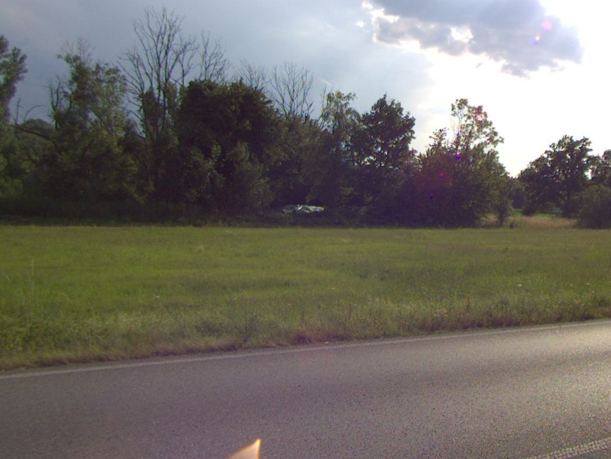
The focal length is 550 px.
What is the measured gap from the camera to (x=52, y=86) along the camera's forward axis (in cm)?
4280

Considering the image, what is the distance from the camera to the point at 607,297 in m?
10.4

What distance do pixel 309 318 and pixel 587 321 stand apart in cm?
450

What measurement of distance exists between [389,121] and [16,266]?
47.3 m

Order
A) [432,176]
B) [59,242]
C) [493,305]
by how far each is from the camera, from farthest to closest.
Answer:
[432,176] → [59,242] → [493,305]

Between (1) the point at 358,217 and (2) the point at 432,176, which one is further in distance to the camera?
(2) the point at 432,176

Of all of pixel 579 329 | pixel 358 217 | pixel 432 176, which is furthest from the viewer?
pixel 432 176

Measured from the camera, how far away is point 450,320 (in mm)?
8476

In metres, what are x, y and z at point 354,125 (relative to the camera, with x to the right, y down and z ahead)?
(5.50, -11.04, 61.08)

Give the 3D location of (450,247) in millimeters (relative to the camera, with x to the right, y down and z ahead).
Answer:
(6380, 755, 23821)

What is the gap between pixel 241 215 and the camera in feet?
148

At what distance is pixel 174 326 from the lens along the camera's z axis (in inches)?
302

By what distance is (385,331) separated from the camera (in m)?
7.81

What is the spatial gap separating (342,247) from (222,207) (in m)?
22.9

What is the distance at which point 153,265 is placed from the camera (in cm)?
1740

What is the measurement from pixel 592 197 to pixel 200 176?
5180 centimetres

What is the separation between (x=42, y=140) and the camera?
41340 mm

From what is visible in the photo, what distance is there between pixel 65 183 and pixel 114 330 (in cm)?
3797

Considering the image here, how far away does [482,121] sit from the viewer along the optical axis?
5750cm

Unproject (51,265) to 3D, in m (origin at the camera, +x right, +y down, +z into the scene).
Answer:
(-7.18, 0.98, 17.45)

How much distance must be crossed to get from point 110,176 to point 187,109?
849cm

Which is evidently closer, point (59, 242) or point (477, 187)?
point (59, 242)

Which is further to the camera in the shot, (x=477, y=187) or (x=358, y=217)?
(x=477, y=187)
